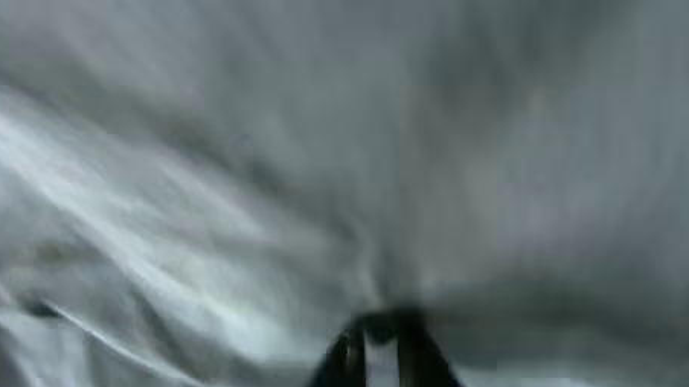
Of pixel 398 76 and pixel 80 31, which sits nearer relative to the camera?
pixel 398 76

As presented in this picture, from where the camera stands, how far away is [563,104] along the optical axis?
2.56 inches

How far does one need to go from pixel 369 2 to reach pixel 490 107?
23 mm

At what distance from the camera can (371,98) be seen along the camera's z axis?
0.077 m

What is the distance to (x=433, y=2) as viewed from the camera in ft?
0.207

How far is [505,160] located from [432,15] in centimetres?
2.5

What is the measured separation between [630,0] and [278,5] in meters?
0.048

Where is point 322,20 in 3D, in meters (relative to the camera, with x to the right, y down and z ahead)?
(-0.003, -0.025, 0.072)

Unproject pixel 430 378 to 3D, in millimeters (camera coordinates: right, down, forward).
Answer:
(12, 26, 69)

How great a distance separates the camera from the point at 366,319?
4.20 inches

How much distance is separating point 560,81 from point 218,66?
5.6 cm

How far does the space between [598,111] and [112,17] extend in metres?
0.082

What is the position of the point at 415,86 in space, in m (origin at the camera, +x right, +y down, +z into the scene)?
(0.011, -0.016, 0.073)

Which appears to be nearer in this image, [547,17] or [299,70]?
[547,17]

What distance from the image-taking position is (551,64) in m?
0.062

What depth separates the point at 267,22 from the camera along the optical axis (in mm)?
76

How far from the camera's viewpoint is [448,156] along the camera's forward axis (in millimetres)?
78

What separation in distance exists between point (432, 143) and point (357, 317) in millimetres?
47

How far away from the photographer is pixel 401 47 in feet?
0.228

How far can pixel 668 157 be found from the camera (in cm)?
6.3
